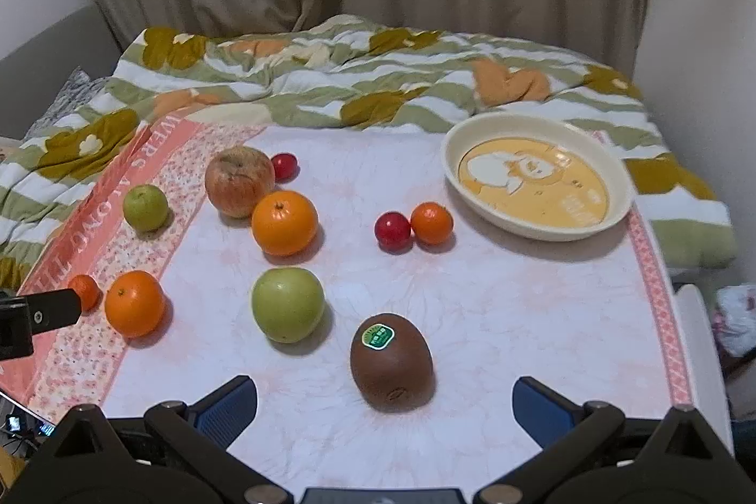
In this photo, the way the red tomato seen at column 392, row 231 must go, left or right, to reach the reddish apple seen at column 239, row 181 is left.
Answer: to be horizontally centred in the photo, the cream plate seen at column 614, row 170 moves left.
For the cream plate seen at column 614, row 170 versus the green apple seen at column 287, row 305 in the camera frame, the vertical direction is up.
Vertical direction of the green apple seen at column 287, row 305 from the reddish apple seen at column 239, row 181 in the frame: down
